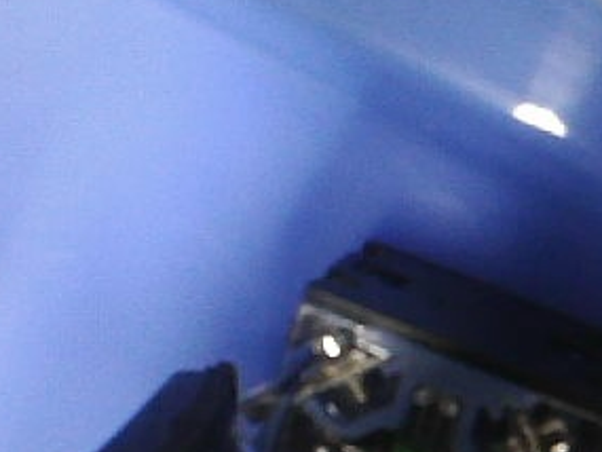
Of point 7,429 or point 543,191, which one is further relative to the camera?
point 7,429

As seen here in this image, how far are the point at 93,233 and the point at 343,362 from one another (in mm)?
53

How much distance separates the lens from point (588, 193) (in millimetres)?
115

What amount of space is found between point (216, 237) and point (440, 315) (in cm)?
4.1

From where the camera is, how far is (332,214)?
13.7cm

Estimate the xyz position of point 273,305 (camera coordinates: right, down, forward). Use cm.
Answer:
(-0.4, 1.1, 14.2)

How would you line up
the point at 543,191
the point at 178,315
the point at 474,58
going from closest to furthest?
1. the point at 474,58
2. the point at 543,191
3. the point at 178,315

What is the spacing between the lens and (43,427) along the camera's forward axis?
15.8 centimetres

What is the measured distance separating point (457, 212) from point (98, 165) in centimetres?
5.1

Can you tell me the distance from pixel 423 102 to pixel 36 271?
0.212 ft

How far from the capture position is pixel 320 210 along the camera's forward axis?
138 mm

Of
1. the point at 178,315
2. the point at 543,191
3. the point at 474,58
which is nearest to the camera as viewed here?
the point at 474,58

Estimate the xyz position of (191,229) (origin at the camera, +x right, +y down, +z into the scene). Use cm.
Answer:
(-1.5, 0.0, 14.5)

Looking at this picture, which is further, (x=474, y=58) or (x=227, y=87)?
(x=227, y=87)

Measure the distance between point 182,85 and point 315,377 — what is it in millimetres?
49

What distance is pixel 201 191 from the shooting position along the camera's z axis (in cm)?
14.3

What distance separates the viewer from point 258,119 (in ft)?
0.454

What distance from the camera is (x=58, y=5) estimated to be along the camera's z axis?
0.145 meters

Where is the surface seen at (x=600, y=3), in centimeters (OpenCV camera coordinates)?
(3.7, -2.8, 12.5)

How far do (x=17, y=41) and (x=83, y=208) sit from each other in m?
0.024

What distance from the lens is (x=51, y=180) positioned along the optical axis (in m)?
0.150

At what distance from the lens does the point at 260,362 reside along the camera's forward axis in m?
0.145

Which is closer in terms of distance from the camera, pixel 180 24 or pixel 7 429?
pixel 180 24
